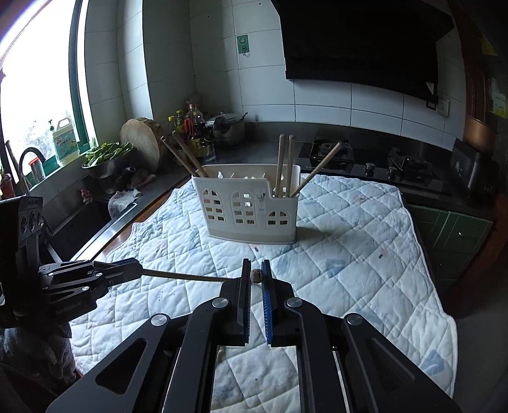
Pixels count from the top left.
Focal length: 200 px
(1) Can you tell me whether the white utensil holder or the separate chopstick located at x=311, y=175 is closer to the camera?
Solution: The separate chopstick.
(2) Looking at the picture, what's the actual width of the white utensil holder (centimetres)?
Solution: 18.4cm.
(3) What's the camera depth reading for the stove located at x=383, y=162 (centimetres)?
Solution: 81.8cm.
